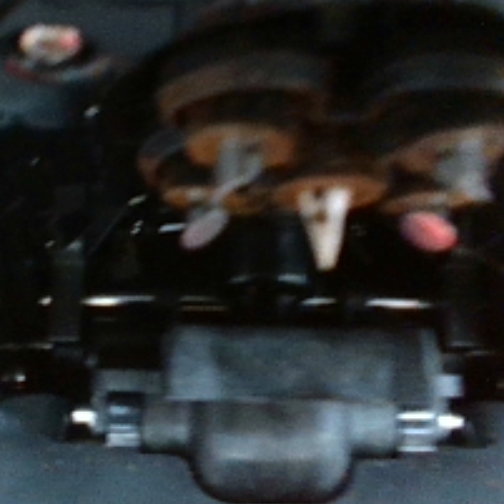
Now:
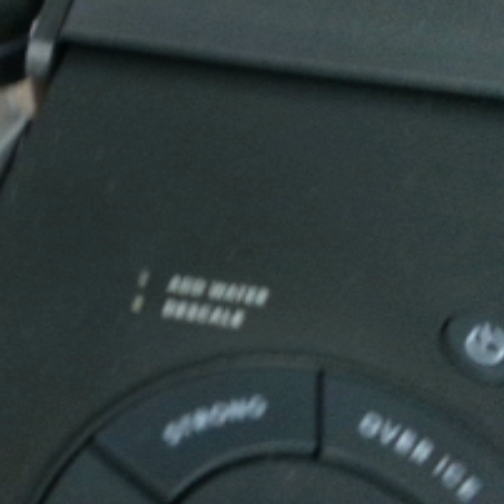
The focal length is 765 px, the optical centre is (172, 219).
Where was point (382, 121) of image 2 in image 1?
hidden
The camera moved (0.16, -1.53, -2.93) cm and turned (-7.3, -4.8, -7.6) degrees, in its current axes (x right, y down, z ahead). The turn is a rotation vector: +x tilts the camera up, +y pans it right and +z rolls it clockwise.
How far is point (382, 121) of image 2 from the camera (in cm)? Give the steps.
Same point in image 1: hidden, so can't triangulate
Estimated depth ~ 14.5 cm
